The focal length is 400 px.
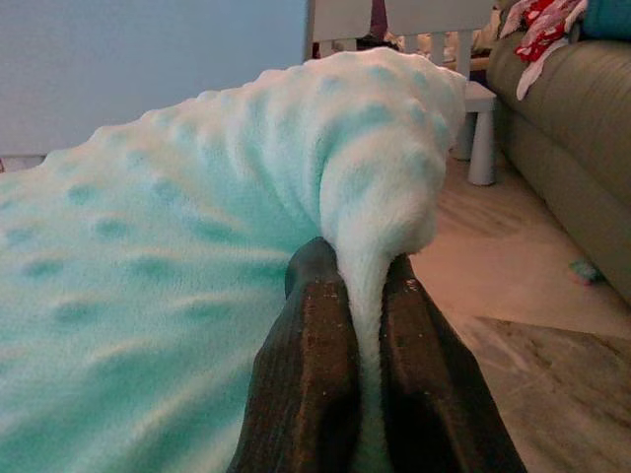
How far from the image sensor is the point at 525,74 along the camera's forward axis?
1.066 meters

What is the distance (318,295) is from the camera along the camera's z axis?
0.066 m

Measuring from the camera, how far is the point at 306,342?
60 mm

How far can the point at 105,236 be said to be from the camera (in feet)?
0.354

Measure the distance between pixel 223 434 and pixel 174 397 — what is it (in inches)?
0.48

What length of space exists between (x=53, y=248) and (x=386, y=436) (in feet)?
0.315

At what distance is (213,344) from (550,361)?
81.5cm

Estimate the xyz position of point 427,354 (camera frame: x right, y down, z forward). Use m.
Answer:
(0.017, 0.018, 0.061)

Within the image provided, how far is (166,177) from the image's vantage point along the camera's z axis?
12.0 centimetres

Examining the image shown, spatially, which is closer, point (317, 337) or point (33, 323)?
point (317, 337)

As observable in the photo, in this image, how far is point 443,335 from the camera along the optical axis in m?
0.064

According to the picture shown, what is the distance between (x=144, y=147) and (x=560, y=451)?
709mm

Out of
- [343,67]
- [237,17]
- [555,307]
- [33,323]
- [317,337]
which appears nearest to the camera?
[317,337]

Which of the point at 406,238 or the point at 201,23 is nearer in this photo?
the point at 406,238

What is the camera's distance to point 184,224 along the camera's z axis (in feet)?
0.363

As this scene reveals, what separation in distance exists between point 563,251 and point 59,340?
112.9 cm

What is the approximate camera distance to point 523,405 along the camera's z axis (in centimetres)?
65.5

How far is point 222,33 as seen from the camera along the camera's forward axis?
11.14 inches

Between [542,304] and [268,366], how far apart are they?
93.9 centimetres

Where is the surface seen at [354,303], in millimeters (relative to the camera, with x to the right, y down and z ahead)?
(7, 11, 69)

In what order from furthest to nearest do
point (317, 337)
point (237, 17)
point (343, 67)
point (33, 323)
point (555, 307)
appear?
point (555, 307)
point (237, 17)
point (343, 67)
point (33, 323)
point (317, 337)

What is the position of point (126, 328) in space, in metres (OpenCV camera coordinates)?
(-0.042, 0.021, 0.089)

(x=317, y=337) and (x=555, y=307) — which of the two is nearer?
(x=317, y=337)
